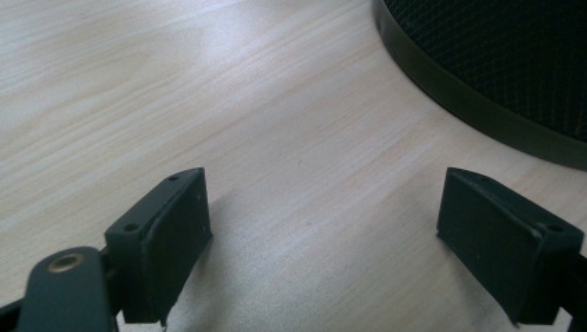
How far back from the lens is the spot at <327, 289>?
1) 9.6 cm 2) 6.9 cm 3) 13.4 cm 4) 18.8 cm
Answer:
1
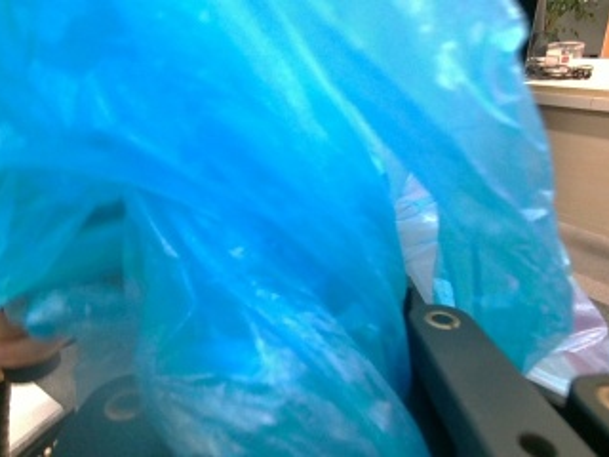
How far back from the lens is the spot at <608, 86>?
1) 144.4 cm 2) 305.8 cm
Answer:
1
